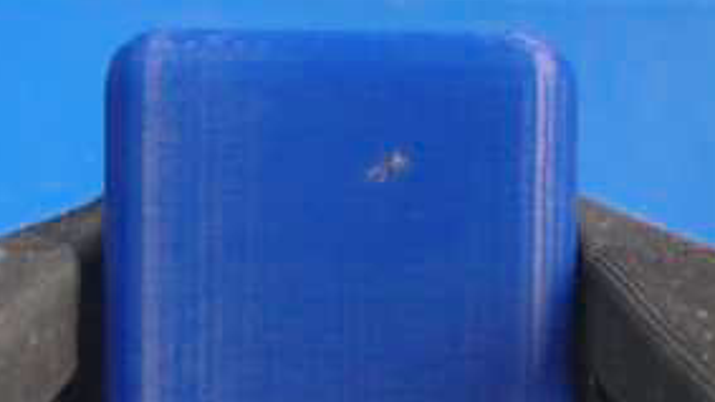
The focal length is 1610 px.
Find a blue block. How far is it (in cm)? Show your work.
Position in the image: (339, 208)
Opposite edges: (106, 265), (574, 271)
Apparent span = √((574 - 106)² + (271 - 265)²) = 468 px
Physical span ≈ 4.0 cm
Depth = focal length · physical span / apparent span = 1610 · 4.0 / 468 = 13.8 cm
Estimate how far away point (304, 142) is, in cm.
13.5
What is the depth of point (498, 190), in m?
0.137
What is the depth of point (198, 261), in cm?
13.7
